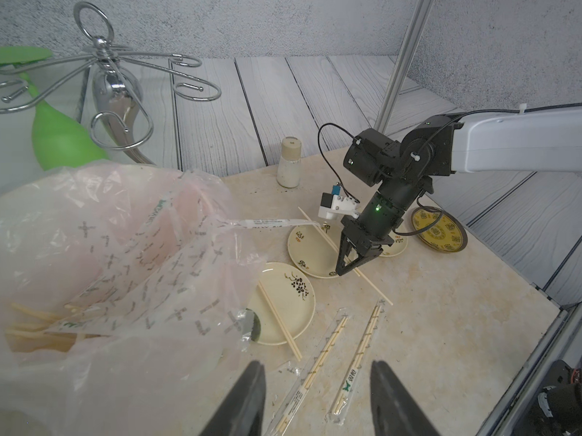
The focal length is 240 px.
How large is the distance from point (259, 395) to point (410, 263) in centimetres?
53.9

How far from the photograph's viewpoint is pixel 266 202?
61.4 centimetres

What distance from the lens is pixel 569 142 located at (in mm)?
214

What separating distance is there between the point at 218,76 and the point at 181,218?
390mm

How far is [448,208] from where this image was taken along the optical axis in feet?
2.390

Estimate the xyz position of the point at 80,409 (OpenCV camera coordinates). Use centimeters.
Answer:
(-11.7, 10.0, 14.1)

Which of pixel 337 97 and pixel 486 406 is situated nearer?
pixel 486 406

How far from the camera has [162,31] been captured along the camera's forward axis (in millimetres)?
449

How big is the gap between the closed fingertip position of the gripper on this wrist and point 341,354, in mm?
352

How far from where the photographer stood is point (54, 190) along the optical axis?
243mm

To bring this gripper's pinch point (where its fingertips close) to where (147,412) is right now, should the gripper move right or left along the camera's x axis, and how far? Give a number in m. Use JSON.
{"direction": "left", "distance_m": 0.103}

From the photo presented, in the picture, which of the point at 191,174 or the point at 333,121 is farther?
the point at 333,121

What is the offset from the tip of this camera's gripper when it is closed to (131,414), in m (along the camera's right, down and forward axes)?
(-0.107, 0.059, 0.063)

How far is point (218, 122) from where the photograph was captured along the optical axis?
1.950 feet

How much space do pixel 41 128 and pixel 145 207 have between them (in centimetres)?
21.1

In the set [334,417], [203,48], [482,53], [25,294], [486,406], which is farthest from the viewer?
[482,53]

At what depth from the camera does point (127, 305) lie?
19.8 centimetres

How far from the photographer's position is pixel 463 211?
2.266 ft

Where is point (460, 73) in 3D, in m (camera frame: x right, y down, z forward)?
(0.452, -0.359, 0.630)

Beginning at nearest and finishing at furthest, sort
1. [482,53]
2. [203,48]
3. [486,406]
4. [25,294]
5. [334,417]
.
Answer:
[25,294] → [334,417] → [486,406] → [203,48] → [482,53]

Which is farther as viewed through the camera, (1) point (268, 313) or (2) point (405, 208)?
(1) point (268, 313)

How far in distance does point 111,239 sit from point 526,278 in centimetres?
85.0

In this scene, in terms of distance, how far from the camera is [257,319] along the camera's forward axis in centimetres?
41.1

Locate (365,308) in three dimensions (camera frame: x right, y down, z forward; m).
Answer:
(0.146, 0.164, 0.454)

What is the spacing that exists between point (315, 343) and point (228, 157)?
0.477 metres

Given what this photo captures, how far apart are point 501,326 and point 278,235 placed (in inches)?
19.55

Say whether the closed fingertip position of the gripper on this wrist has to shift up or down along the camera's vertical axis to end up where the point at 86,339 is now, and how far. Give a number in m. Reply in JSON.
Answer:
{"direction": "down", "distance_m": 0.020}
